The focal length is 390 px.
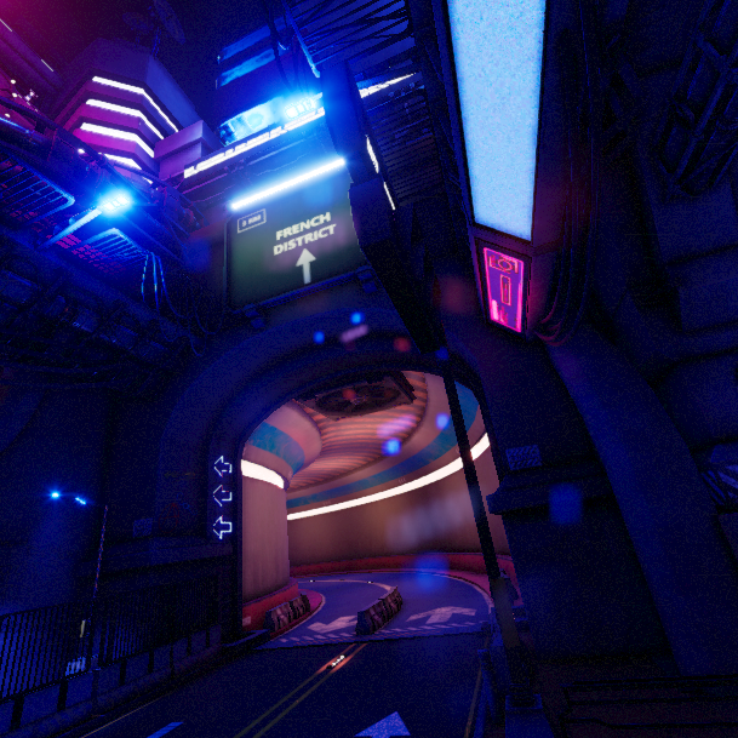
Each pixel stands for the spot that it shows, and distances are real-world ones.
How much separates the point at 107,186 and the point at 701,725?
70.1 ft

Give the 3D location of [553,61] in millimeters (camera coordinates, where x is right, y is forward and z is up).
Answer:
(2274, 4803, 3788)

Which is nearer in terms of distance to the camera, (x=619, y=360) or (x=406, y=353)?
(x=619, y=360)

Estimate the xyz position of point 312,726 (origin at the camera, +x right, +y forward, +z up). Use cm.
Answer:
(-121, 819, -763)

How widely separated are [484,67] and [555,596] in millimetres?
11296

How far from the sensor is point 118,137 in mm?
26221

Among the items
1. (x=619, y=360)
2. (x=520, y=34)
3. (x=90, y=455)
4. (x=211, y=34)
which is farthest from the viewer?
(x=211, y=34)

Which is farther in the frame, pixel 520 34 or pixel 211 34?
pixel 211 34

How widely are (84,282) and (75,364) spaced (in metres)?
3.26

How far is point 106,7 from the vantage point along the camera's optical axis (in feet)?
134

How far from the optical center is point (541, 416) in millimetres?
11697

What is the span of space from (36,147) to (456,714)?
20674mm

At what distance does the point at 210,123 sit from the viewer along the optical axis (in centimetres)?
4645

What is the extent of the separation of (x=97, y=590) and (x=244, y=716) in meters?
7.61

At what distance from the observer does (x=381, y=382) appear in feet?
66.6

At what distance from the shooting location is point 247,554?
20.7 m

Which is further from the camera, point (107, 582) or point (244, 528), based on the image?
point (244, 528)

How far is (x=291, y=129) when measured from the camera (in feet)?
71.1

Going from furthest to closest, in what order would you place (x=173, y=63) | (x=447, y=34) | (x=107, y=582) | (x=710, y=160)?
1. (x=173, y=63)
2. (x=107, y=582)
3. (x=710, y=160)
4. (x=447, y=34)

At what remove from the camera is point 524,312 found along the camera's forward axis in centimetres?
1090

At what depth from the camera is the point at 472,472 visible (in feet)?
22.3

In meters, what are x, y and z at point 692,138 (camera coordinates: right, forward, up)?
(6.30, 7.54, 4.47)

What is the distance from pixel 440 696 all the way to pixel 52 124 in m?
21.5
